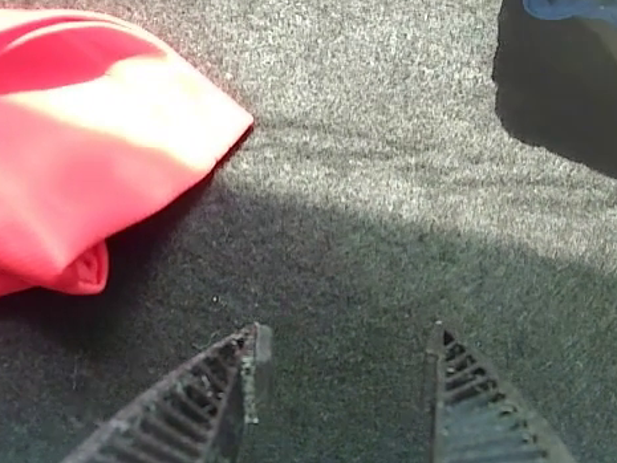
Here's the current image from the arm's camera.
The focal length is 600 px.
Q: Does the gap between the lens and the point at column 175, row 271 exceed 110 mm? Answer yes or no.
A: Yes
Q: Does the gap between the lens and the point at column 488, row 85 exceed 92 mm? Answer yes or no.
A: Yes
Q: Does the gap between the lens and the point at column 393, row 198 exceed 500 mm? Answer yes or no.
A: No
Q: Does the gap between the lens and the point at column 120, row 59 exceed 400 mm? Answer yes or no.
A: No
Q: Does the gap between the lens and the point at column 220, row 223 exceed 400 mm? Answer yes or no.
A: No
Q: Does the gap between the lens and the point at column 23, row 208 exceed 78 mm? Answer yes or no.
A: Yes
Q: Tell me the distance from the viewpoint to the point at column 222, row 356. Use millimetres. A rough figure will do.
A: 119 mm, roughly.
